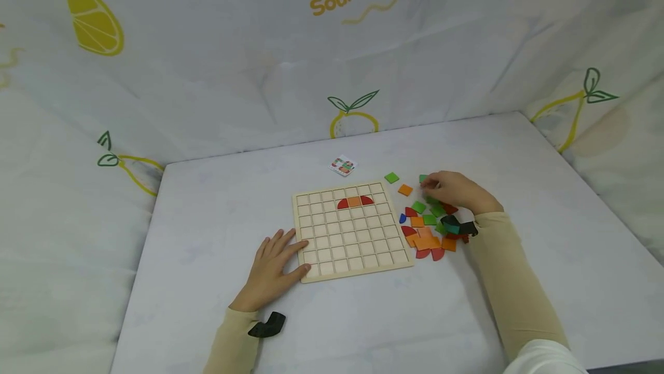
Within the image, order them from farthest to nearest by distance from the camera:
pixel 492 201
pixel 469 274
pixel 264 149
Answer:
1. pixel 264 149
2. pixel 469 274
3. pixel 492 201

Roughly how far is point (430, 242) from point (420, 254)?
35 mm

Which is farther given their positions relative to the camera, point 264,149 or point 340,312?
point 264,149

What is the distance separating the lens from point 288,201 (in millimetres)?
571

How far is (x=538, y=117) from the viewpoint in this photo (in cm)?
61.3

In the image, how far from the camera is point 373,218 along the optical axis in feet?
1.741

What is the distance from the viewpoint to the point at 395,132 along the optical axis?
671 millimetres

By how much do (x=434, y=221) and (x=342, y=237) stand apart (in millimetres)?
198

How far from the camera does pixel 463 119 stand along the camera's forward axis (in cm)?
67.0

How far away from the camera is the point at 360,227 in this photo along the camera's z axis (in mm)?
522

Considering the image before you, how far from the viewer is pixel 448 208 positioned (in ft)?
1.695

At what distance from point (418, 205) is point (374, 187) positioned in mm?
107

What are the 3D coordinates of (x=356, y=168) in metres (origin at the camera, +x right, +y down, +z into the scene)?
(0.079, -0.051, 0.607)

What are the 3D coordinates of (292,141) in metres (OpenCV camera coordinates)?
(-0.088, -0.135, 0.652)

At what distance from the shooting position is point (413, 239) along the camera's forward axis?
498 mm

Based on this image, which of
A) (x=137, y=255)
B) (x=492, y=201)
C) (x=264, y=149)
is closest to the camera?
(x=492, y=201)

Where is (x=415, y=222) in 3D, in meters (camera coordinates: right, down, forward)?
(0.193, 0.084, 0.517)

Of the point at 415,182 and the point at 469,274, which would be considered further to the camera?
the point at 415,182

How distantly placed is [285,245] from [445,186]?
1.110 feet

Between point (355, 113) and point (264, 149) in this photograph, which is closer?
point (355, 113)

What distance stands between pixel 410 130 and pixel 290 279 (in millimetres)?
516

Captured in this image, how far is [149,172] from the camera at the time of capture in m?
0.631

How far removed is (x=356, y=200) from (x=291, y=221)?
158 millimetres
